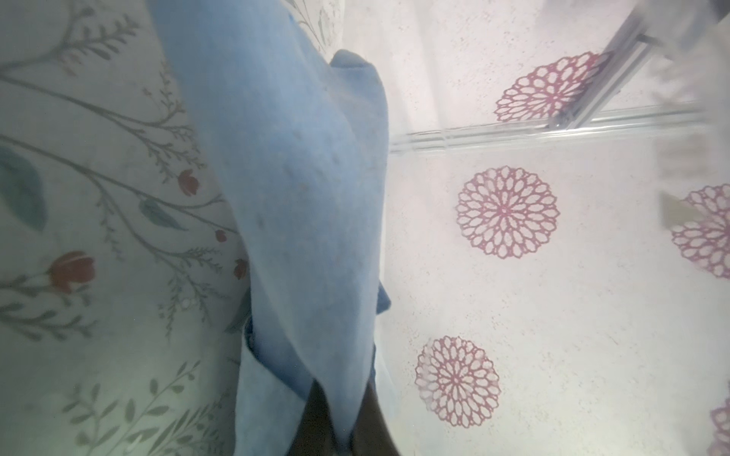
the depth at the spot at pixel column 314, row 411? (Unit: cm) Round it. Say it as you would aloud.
seven centimetres
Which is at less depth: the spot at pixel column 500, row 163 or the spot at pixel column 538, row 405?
the spot at pixel column 538, row 405
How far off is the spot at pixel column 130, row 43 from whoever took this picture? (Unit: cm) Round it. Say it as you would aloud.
nine centimetres
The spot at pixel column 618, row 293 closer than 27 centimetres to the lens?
no
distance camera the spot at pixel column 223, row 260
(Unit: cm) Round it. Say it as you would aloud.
thirteen centimetres
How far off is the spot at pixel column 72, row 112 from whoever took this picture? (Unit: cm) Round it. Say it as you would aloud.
eight centimetres
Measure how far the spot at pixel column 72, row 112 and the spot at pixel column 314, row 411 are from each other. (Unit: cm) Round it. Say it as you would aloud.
eleven centimetres
